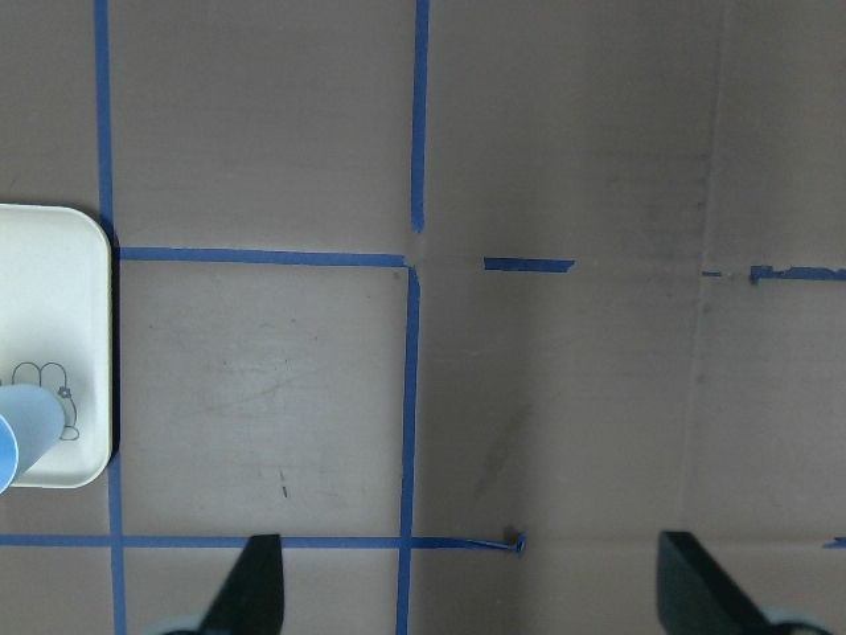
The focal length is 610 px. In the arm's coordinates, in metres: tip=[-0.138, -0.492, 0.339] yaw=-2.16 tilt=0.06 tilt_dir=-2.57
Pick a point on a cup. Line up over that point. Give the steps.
Cup: pixel (31, 409)
Spot straight below the gripper: (419, 337)
Offset right in the image: about -0.286 m
Offset up in the image: about -0.041 m
Image right, in the arm's axes = (cos(yaw), sin(yaw)) = (cos(-2.16), sin(-2.16)) = (-0.556, -0.831)
Image up, in the arm's axes = (-sin(yaw), cos(yaw)) = (0.831, -0.556)
Move = offset right * image right + offset up * image up = -0.286 * (-0.556, -0.831) + (-0.041) * (0.831, -0.556) = (0.125, 0.260) m
Goal = tip + move = (-0.138, -0.492) + (0.125, 0.260) = (-0.013, -0.232) m
Length of the move = sqrt(0.125^2 + 0.260^2) = 0.288 m
Already lined up (within 0.02 m)? 0.288 >= 0.02, so no
